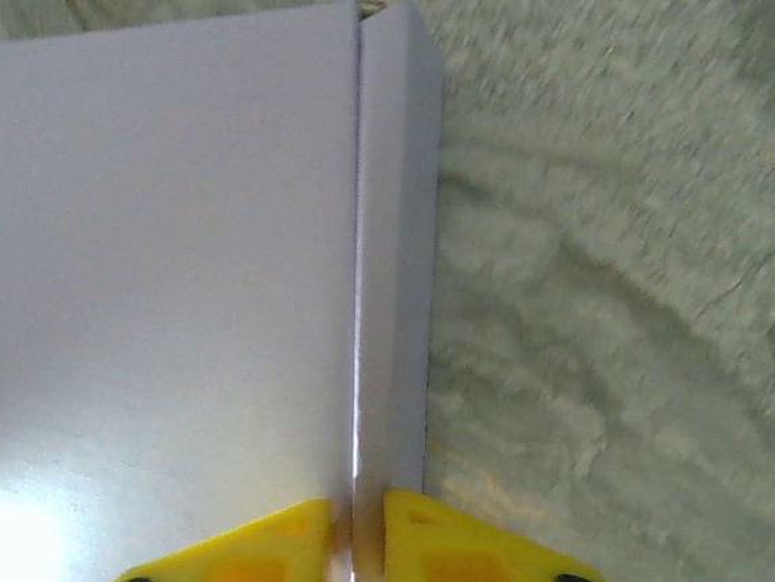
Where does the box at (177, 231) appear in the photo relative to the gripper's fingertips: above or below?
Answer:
Above
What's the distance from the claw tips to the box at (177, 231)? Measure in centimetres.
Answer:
About 7.3 cm
